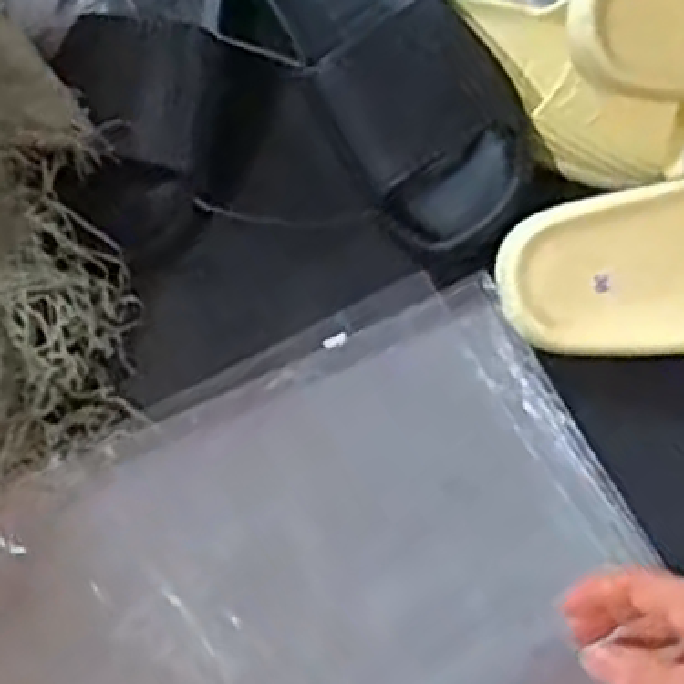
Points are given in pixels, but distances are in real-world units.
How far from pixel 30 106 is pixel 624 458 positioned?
1.234 ft

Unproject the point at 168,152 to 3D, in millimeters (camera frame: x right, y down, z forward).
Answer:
(-100, -109, 644)

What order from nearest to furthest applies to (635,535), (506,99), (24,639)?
(24,639) < (635,535) < (506,99)

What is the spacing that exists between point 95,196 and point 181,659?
262mm

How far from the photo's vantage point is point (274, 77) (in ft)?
2.185

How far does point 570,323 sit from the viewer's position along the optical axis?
0.623m

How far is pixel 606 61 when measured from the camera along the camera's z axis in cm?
63.0

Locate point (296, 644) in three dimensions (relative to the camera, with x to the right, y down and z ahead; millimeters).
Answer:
(-22, 145, 548)

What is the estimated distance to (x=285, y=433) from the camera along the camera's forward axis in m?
0.587

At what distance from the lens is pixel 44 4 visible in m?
0.654

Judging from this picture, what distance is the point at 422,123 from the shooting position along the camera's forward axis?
0.648 m

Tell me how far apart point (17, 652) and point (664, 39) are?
0.471 m

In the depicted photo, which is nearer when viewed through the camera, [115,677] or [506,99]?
[115,677]

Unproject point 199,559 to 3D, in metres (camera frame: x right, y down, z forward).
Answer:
(-0.070, 0.107, 0.558)

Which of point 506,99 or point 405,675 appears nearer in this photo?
point 405,675

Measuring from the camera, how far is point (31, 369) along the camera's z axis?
0.575 m

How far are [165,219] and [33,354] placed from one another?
0.392 ft

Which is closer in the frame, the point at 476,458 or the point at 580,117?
the point at 476,458

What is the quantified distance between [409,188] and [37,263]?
0.706 ft

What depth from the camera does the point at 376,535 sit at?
572 mm

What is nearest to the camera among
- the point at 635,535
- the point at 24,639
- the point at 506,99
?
the point at 24,639

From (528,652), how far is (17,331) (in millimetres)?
302

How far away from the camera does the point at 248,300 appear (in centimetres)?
65.7
